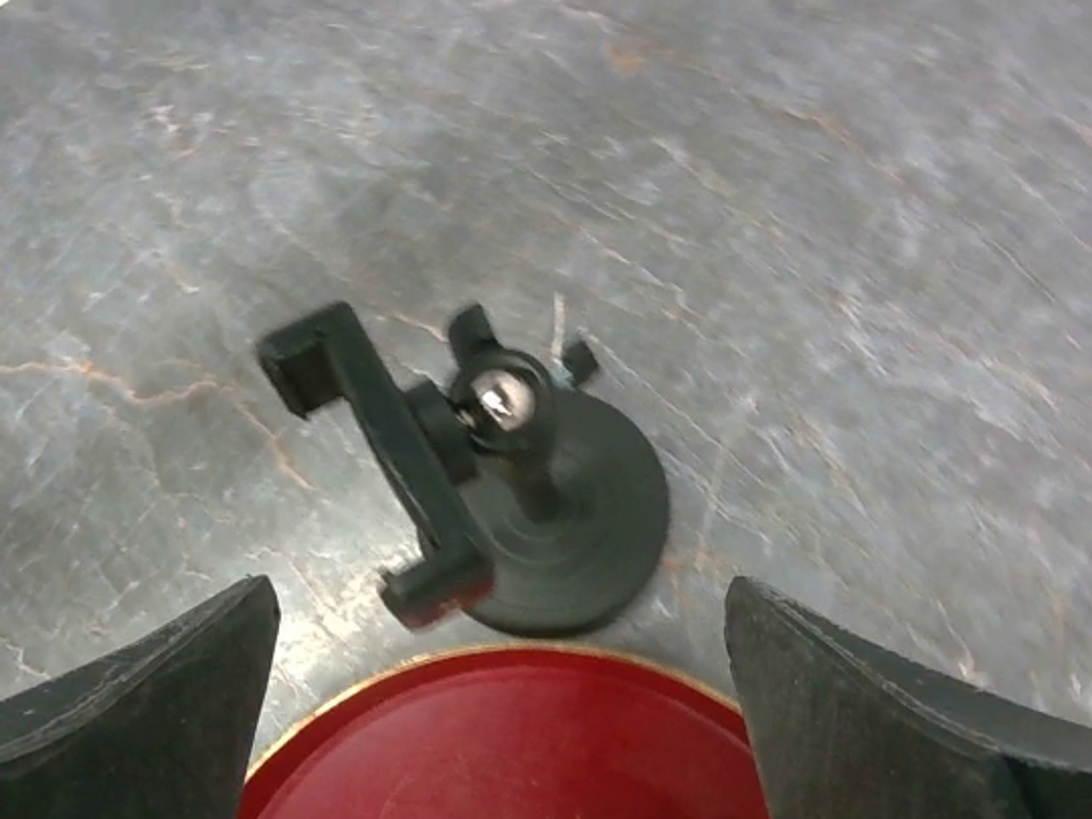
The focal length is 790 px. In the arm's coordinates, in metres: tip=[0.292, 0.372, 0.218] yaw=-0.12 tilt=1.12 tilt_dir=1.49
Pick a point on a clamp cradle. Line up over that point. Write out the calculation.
Clamp cradle: at (534, 494)
Where the gripper would land: (543, 647)
Gap right in the picture: about -0.001 m
Gap up in the picture: about 0.056 m
Picture right, in the arm's axes = (cos(yaw), sin(yaw)) = (cos(-0.12), sin(-0.12)) = (0.993, -0.120)
Picture up, in the arm's axes = (-sin(yaw), cos(yaw)) = (0.120, 0.993)
Move = gap right * picture right + gap up * picture up = -0.001 * (0.993, -0.120) + 0.056 * (0.120, 0.993) = (0.006, 0.056) m
Target = tip + move = (0.292, 0.372) + (0.006, 0.056) = (0.298, 0.428) m
Length of the move = sqrt(0.006^2 + 0.056^2) = 0.056 m
Lined up to begin with (within 0.02 m)? 0.056 >= 0.02, so no
